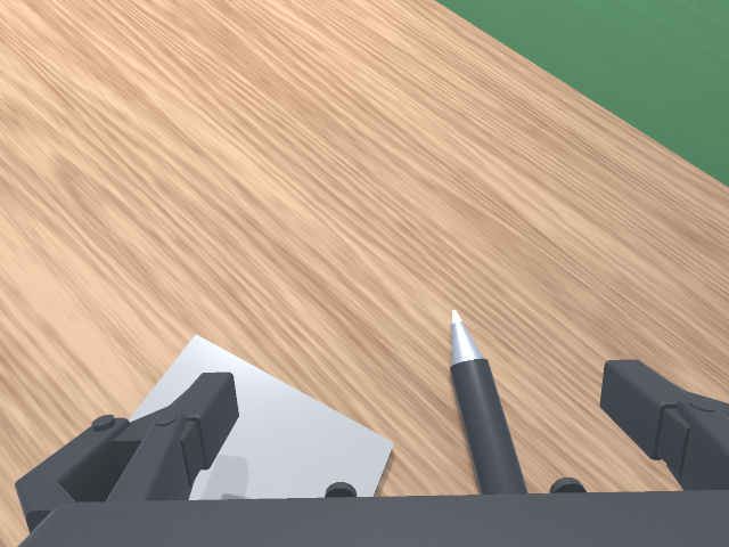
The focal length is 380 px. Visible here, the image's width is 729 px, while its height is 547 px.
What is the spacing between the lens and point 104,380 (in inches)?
5.95

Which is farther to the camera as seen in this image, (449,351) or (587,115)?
(587,115)

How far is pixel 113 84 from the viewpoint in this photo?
22.9cm

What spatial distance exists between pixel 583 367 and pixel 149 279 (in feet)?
0.710

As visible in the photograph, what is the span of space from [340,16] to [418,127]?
0.440 feet

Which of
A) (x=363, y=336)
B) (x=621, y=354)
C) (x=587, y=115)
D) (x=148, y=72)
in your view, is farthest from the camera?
(x=587, y=115)

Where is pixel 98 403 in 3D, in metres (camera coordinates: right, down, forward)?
(-0.102, 0.050, 0.147)

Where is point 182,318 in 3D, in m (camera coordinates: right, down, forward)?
(-0.080, 0.020, 0.169)

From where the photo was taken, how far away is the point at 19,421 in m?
0.139

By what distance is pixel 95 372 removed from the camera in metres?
0.152

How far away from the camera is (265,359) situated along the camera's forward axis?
0.548 feet

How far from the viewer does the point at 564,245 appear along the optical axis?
235 mm

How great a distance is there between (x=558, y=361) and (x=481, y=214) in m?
0.094

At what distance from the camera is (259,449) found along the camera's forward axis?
14.4cm

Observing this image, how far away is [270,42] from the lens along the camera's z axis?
0.279 m

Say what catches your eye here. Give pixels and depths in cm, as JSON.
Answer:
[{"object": "marker", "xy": [483, 417], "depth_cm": 15.6}]

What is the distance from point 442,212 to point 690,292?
0.533 feet

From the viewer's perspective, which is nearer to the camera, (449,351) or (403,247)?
(449,351)
